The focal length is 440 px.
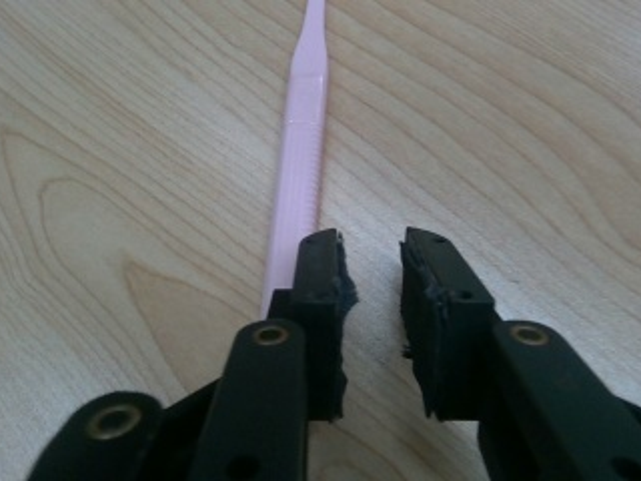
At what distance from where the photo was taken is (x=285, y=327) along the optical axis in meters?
0.071

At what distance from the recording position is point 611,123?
0.127 metres

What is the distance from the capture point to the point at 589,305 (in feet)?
0.359

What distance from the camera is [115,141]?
0.144 meters

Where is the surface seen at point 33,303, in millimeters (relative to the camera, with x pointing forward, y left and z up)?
(127, 83, -18)

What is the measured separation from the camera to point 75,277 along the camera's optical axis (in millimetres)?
129

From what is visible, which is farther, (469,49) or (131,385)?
(469,49)

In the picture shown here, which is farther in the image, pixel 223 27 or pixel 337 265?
pixel 223 27

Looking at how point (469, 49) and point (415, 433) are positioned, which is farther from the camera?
point (469, 49)

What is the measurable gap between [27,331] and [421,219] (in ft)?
0.381

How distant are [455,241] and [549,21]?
86 mm

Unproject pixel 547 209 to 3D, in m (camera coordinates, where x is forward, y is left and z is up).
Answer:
(0.120, -0.064, 0.009)

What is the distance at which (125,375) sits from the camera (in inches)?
4.61

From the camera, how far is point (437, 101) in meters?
0.136

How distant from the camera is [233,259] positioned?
4.93 inches

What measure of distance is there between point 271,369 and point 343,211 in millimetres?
71

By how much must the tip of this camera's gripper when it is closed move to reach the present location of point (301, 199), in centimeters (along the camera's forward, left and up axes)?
(1.6, 1.8, 1.8)

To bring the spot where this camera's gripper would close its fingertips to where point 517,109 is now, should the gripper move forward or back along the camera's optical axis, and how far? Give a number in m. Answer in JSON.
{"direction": "forward", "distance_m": 0.020}

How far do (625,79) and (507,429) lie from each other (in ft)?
0.403

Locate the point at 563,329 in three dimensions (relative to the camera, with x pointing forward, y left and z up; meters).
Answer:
(0.108, -0.062, -0.023)

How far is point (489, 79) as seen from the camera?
13.6 cm

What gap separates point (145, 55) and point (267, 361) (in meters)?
0.136

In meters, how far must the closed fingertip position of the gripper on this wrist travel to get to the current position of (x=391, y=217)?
0.019

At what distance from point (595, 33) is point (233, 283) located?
0.140 m

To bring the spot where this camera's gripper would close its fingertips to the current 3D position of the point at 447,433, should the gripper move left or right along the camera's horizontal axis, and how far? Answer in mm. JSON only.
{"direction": "right", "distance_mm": 18}

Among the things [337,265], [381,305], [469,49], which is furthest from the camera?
[469,49]

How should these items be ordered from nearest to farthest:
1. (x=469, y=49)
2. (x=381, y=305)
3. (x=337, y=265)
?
(x=337, y=265)
(x=381, y=305)
(x=469, y=49)
